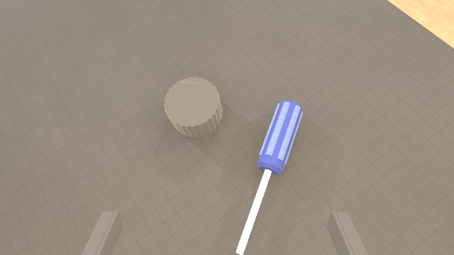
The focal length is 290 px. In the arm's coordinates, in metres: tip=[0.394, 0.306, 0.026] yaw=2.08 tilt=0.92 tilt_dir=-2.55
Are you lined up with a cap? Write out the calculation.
Cap: at (194, 107)
Spot straight below the gripper: (239, 231)
Gap right in the picture ≈ -0.039 m
Gap up in the picture ≈ 0.104 m
Picture right, in the arm's axes = (cos(yaw), sin(yaw)) = (cos(2.08), sin(2.08)) = (-0.487, 0.873)
Picture up, in the arm's axes = (-sin(yaw), cos(yaw)) = (-0.873, -0.487)
Move = gap right × picture right + gap up × picture up = -0.039 × (-0.487, 0.873) + 0.104 × (-0.873, -0.487) = (-0.072, -0.085) m
Target = tip + move = (0.394, 0.306) + (-0.072, -0.085) = (0.322, 0.221) m
Distance to move = √((-0.072)² + (-0.085)²) = 0.111 m
Lined up (within 0.02 m)? 0.111 ≥ 0.02, so no
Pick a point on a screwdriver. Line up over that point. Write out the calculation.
Screwdriver: at (274, 155)
Spot straight below the gripper: (239, 231)
Gap right in the picture ≈ 0.030 m
Gap up in the picture ≈ 0.059 m
Picture right, in the arm's axes = (cos(yaw), sin(yaw)) = (cos(2.08), sin(2.08)) = (-0.487, 0.873)
Picture up, in the arm's axes = (-sin(yaw), cos(yaw)) = (-0.873, -0.487)
Move = gap right × picture right + gap up × picture up = 0.030 × (-0.487, 0.873) + 0.059 × (-0.873, -0.487) = (-0.066, -0.003) m
Target = tip + move = (0.394, 0.306) + (-0.066, -0.003) = (0.328, 0.303) m
Distance to move = √((-0.066)² + (-0.003)²) = 0.066 m
Already lined up (within 0.02 m)? 0.066 ≥ 0.02, so no
